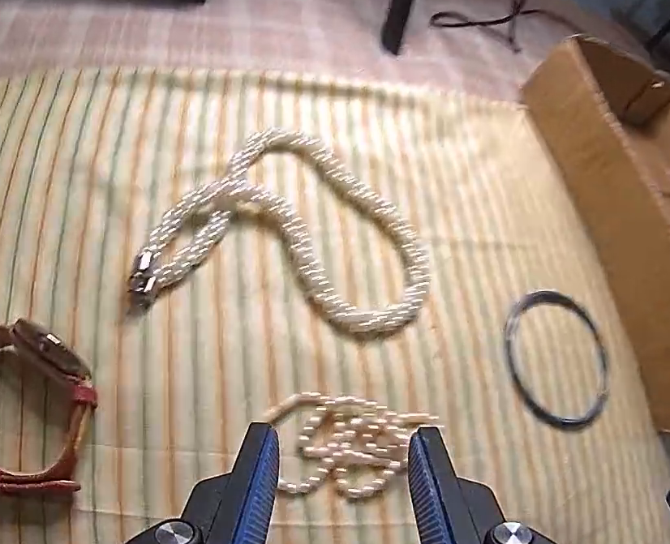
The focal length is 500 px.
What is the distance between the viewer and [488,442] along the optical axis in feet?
0.641

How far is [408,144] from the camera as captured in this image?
0.849 feet

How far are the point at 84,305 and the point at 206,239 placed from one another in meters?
0.055

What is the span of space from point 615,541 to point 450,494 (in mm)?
182

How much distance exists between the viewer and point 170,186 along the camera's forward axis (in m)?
0.202

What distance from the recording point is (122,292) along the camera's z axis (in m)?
0.175

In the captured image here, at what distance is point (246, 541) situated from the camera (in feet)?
0.232

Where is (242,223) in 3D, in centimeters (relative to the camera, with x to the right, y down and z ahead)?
(-3.8, -2.1, 20.7)

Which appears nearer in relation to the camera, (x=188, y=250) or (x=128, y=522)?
(x=128, y=522)

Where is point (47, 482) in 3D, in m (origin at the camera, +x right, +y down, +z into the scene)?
(-0.088, 0.062, 0.124)

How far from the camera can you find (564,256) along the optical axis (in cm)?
26.4

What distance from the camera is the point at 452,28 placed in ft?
1.153

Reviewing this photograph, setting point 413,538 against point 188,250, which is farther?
point 188,250

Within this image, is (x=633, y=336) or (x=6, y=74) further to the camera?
(x=633, y=336)

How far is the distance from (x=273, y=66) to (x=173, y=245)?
127 mm

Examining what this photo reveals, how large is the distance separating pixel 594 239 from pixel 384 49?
18.0 cm

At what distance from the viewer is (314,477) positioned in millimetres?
166

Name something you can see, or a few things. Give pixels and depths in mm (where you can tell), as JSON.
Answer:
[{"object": "box", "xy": [647, 190], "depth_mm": 224}, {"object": "twisted pearl necklace", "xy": [338, 263]}, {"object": "red-strapped watch", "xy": [13, 417], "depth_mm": 141}, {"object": "black ring", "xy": [509, 353]}, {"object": "tangled small pearl strand", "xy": [346, 454]}]
